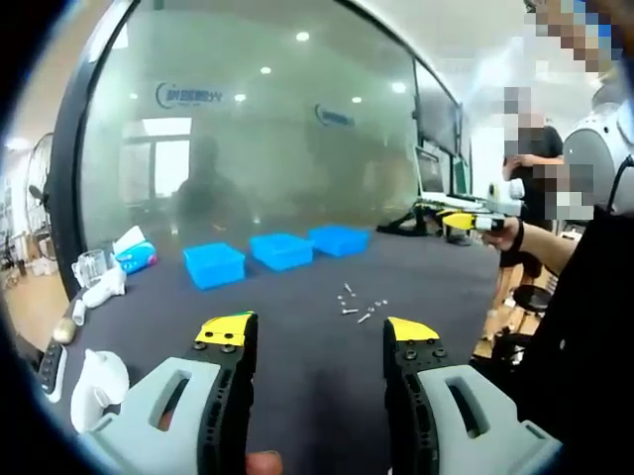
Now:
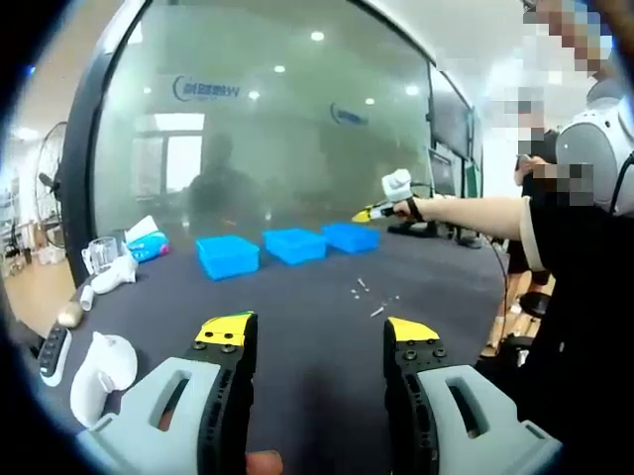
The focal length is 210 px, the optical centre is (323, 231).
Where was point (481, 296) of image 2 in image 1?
[473, 296]
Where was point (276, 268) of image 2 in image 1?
[264, 275]
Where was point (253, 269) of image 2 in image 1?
[239, 278]
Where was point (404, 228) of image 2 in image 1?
[393, 227]
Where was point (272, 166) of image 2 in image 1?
[258, 170]
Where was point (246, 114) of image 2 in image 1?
[232, 117]
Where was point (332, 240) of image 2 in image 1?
[319, 245]
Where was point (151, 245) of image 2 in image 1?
[139, 256]
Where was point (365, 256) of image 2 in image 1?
[353, 258]
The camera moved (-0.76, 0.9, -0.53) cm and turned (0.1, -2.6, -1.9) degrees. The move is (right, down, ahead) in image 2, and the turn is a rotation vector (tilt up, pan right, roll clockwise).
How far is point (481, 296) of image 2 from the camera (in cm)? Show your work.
In image 1: (473, 296)
Lens distortion: too large to triangulate
Estimated depth ≈ 30.7 cm
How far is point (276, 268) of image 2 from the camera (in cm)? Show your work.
In image 1: (264, 275)
Lens distortion: small
Corrected for the turn = (264, 275) rotated by (-0.1, 2.6, 1.9) degrees = (273, 273)
Shift in y = 273 - 268 = 5 px, too small to triangulate
Estimated depth ≈ 46.7 cm
